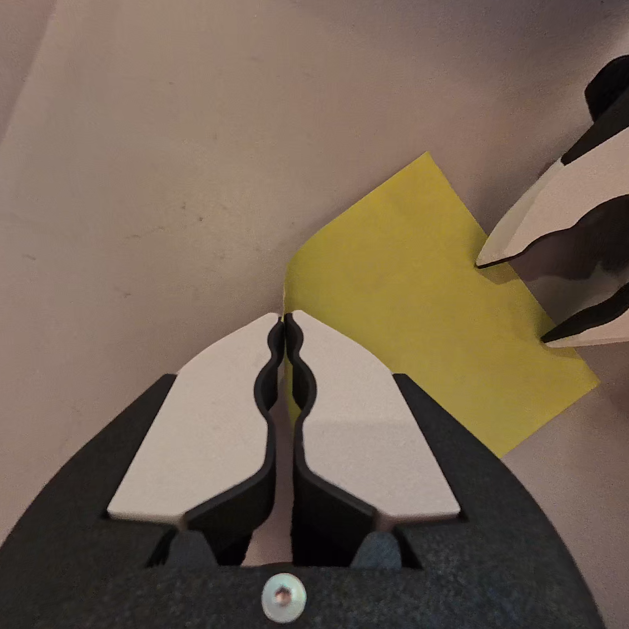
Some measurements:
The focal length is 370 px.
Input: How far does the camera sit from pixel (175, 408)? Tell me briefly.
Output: 8.1 cm from the camera.
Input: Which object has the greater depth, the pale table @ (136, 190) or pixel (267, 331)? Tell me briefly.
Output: The pale table @ (136, 190), it's more distant.
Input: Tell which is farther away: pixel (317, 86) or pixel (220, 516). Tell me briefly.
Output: I'd go with pixel (317, 86).
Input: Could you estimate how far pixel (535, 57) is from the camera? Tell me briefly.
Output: Around 21.7 cm.
